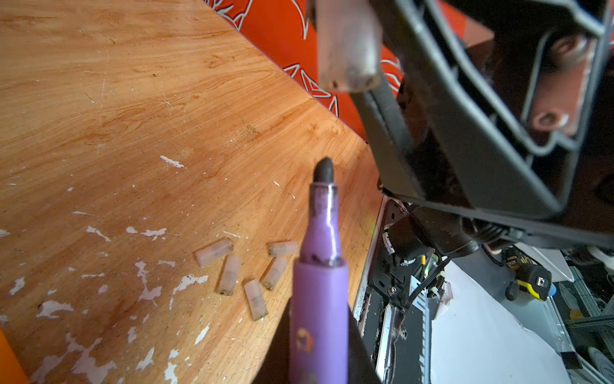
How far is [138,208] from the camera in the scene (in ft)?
0.744

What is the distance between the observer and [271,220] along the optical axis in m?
0.297

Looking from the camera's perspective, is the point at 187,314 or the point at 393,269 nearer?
the point at 187,314

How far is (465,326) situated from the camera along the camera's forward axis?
0.370m

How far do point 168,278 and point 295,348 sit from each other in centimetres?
21.1

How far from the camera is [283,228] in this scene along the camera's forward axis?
0.299m

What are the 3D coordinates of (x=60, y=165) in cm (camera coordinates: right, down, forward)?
(-25.1, -1.7, 21.4)

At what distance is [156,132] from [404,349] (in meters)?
0.428

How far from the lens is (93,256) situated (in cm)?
19.1

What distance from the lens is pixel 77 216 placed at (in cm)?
20.0

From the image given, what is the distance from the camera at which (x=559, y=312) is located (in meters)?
0.567

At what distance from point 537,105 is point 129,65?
0.454 m

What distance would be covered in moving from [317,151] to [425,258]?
0.275 meters

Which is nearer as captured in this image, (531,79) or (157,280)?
(531,79)

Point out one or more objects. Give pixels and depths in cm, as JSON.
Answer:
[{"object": "purple pen", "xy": [319, 299], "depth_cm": 5.0}]

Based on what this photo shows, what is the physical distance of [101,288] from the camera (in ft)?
0.597

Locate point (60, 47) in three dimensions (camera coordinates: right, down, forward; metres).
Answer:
(-0.332, -0.168, 0.283)

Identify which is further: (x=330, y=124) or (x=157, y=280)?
(x=330, y=124)
